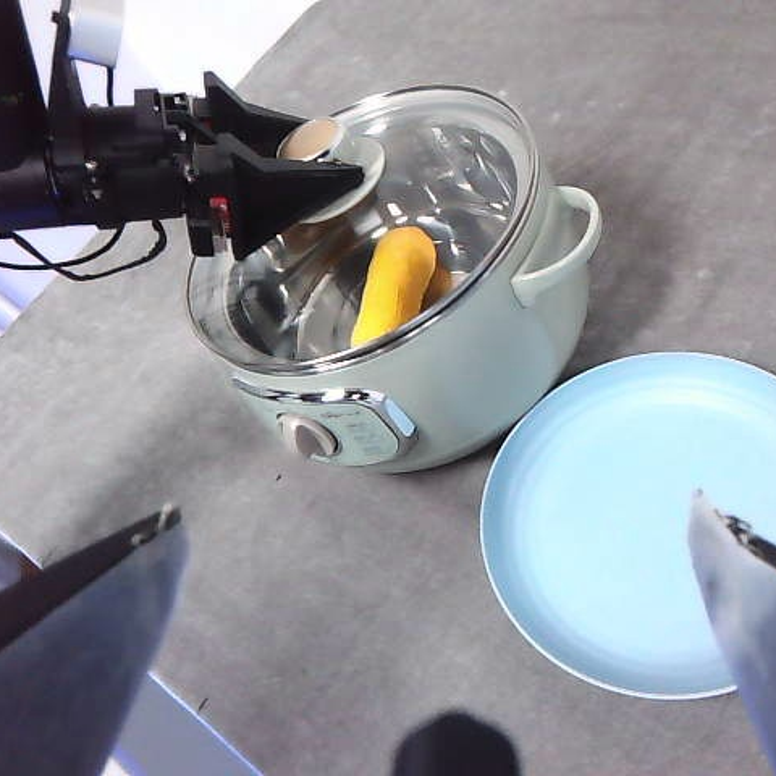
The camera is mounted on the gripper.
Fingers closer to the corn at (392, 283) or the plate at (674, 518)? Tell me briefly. I'd say the plate.
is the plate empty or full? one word Empty
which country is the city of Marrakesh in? Morocco
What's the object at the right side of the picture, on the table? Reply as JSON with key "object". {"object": "light blue plate"}
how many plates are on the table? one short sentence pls There is one plate on the table.
